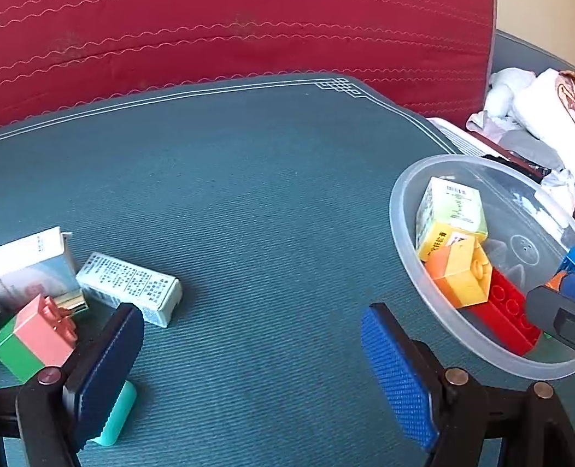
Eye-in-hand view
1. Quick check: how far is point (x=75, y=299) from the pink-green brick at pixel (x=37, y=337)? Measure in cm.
4.5 cm
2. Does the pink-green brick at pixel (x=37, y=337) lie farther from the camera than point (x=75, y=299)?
no
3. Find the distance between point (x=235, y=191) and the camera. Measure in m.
0.287 m
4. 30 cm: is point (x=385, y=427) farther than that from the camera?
no
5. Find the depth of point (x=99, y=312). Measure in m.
0.184 m
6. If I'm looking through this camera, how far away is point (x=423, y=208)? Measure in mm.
250 mm
